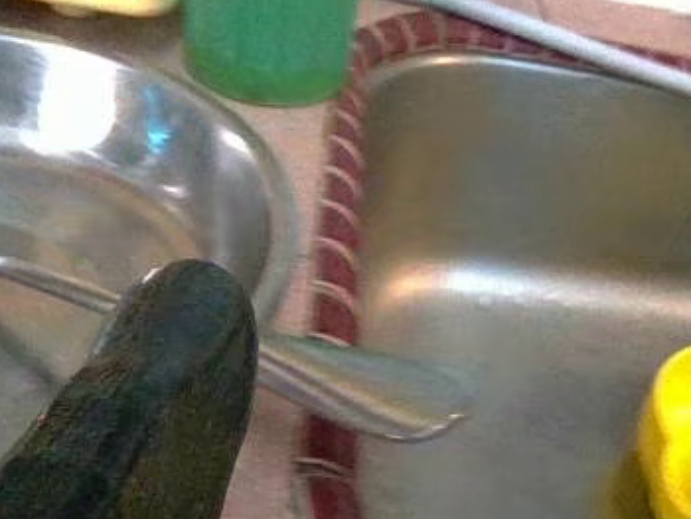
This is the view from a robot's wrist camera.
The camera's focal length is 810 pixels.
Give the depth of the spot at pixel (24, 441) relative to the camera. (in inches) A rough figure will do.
3
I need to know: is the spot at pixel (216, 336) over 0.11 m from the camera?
no
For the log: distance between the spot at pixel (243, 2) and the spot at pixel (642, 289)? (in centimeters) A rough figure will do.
30
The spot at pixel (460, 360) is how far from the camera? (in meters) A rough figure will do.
0.42
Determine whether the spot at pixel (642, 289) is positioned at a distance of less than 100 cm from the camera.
yes
